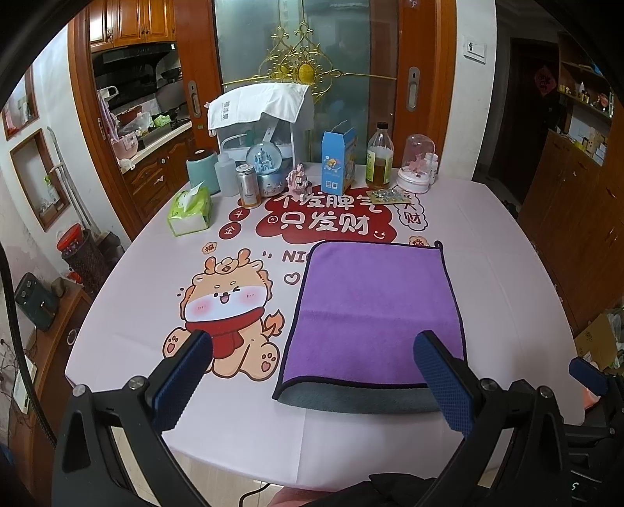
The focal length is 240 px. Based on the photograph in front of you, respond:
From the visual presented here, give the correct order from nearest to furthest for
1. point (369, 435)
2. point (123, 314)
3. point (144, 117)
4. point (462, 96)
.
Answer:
point (369, 435) < point (123, 314) < point (462, 96) < point (144, 117)

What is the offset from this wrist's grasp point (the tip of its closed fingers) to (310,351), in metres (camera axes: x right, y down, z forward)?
(-0.001, 0.095, 0.213)

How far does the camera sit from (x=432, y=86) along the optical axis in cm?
54.7

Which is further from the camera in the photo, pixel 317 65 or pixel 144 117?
pixel 144 117

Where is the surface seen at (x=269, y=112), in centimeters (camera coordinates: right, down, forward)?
(-11.0, -40.3, 53.9)

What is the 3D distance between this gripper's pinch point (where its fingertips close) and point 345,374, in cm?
22.7

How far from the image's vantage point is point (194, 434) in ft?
0.825

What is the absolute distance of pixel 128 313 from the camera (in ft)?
1.291

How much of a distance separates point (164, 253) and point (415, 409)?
606 millimetres

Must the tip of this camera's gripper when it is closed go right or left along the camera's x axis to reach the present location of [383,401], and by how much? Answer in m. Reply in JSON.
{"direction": "right", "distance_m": 0.099}

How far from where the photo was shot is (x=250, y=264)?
47.6cm

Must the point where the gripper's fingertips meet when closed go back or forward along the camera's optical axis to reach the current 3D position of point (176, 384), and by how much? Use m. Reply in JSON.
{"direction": "back", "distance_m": 0.057}

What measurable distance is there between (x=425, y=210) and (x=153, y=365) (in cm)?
72.5

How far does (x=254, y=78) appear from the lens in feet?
2.079

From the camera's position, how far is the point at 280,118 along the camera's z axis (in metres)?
0.550

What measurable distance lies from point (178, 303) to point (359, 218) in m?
0.447

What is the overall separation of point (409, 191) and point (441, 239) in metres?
0.218

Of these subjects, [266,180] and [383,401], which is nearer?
[383,401]

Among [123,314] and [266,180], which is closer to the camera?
[123,314]

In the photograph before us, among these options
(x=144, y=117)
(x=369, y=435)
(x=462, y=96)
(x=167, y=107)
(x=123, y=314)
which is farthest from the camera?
(x=167, y=107)

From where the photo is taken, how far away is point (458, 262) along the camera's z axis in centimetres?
45.8

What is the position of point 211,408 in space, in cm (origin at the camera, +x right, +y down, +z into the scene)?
(-14.5, 21.0, 28.3)

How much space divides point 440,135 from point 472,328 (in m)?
0.667

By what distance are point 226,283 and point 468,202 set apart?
0.730 metres

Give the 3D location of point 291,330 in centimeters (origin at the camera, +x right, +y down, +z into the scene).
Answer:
(-3.1, 10.5, 37.1)

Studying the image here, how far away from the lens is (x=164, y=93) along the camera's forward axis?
5.208 feet

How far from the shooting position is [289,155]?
26.23 inches
